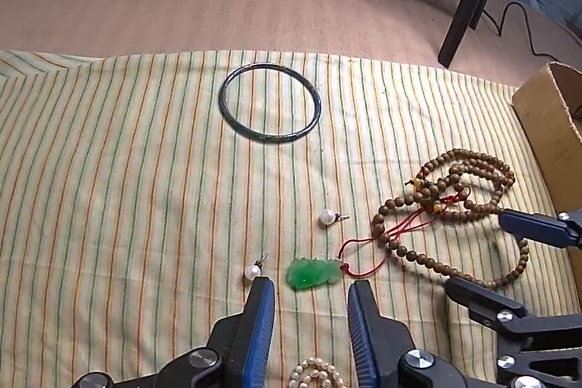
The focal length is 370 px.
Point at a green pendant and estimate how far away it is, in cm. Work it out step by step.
Location: (306, 273)
Edges: (286, 274), (342, 274)
Span in the image = 342 - 286 = 56 px
Physical span ~ 3.1 cm
Distance = focal length * physical span / span in the image = 370 * 3.1 / 56 = 20.5 cm
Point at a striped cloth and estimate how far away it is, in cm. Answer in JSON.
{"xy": [63, 217], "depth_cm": 16.9}
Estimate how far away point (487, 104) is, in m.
0.312
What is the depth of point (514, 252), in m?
0.241
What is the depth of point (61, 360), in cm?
14.0
